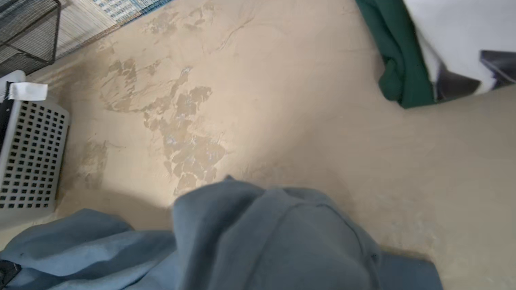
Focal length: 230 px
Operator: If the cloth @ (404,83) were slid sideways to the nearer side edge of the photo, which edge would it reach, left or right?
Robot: right
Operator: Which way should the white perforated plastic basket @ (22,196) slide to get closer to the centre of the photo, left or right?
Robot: right
